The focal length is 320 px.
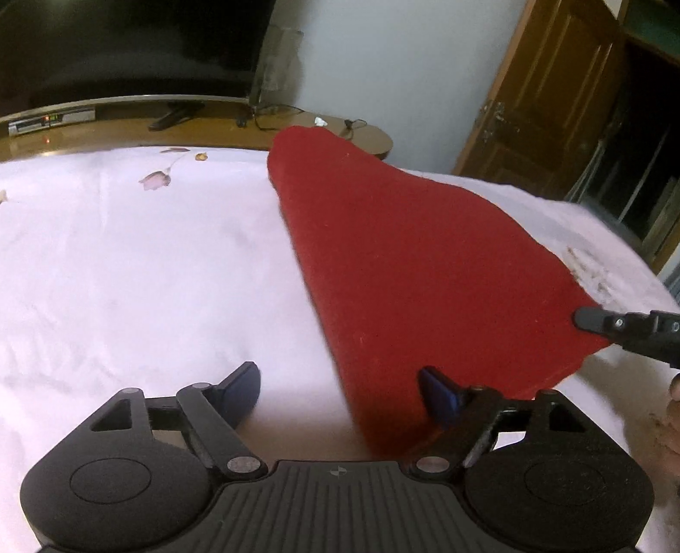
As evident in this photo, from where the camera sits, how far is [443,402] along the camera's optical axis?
111mm

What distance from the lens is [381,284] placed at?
169mm

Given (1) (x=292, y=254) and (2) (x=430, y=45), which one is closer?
(1) (x=292, y=254)

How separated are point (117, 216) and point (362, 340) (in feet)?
0.655

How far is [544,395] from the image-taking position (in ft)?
0.267

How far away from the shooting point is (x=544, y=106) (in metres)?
1.148

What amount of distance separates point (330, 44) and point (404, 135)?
19.66 inches

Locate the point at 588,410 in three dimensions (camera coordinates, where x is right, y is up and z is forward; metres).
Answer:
(0.211, -0.109, 0.195)

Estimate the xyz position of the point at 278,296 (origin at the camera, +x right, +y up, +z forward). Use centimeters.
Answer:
(-3.6, -1.2, 18.9)

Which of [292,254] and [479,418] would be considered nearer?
[479,418]

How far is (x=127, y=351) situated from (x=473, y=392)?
0.494 ft

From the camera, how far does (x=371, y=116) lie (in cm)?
111.5

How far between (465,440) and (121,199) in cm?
27.6

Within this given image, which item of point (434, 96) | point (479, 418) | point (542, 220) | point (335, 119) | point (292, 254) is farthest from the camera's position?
point (434, 96)

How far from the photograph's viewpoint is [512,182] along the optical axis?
1.422m

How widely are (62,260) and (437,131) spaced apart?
1406 millimetres

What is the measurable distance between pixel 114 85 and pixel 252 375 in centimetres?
76.4

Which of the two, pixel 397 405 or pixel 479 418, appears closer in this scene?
pixel 479 418

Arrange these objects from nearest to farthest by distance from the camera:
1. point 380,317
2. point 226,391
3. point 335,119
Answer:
point 226,391 < point 380,317 < point 335,119

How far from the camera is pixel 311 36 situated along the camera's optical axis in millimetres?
828

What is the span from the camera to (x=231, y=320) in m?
0.164

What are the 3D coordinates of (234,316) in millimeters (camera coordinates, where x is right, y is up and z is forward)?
(-56, -21, 167)

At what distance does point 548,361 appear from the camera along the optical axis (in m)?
0.162
